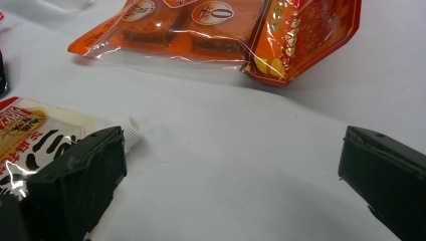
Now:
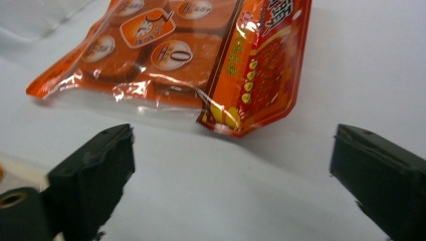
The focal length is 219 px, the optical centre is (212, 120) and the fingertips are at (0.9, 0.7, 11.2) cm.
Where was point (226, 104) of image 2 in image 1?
[269, 58]
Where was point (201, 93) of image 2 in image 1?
[244, 46]
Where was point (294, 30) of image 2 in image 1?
out of view
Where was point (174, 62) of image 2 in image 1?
[215, 19]
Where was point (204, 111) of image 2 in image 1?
[247, 62]
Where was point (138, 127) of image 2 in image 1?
[177, 81]
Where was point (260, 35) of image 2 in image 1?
out of view
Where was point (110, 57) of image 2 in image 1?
[150, 17]
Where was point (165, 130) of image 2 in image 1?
[205, 82]
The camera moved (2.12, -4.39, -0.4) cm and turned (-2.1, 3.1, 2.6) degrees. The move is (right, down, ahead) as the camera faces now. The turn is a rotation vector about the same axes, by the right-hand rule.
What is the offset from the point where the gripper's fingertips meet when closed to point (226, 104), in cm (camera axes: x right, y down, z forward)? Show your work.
In image 1: (269, 58)
Lens distortion: small
With the camera's turn undone = (269, 58) rotated by (2.1, -3.1, -2.6) degrees = (254, 48)
Disparity in y = 48 - 104 = -56 px
Pixels from centre = 48 - 120 = -72 px
Depth = (focal length * move down - pixels from centre * move ahead) / disparity = (219 * (-4.39) - (-72) * (-0.4)) / (-56) = (-961.41 - 28.8) / (-56) = -990.21 / (-56) = 17.7 cm
Right of the camera = (x - centre x) * depth / focal length = (226 - 212) * 17.7 / 219 = 1.1 cm
Down from the camera = (y - centre y) * depth / focal length = (104 - 120) * 17.7 / 219 = -1.3 cm
From the fingertips = (right, down, depth) - fingertips = (1.1, -1.3, 17.7) - (0.9, 0.7, 11.2) = (0.2, -2.0, 6.5) cm
Between the fingers? no
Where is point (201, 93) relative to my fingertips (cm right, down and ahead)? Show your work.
In image 1: (244, 46)
Lens distortion: small
With the camera's turn undone = (244, 46) rotated by (2.1, -3.1, -2.6) degrees = (229, 36)
Disparity in y = 36 - 93 = -57 px
Pixels from centre = 36 - 120 = -84 px
Depth = (focal length * move down - pixels from centre * move ahead) / disparity = (219 * (-4.39) - (-84) * (-0.4)) / (-57) = (-961.41 - 33.6) / (-57) = -995.01 / (-57) = 17.5 cm
Right of the camera = (x - centre x) * depth / focal length = (201 - 212) * 17.5 / 219 = -0.9 cm
Down from the camera = (y - centre y) * depth / focal length = (93 - 120) * 17.5 / 219 = -2.2 cm
From the fingertips = (right, down, depth) - fingertips = (-0.9, -2.2, 17.5) - (0.9, 0.7, 11.2) = (-1.8, -2.9, 6.3) cm
Between the fingers? no
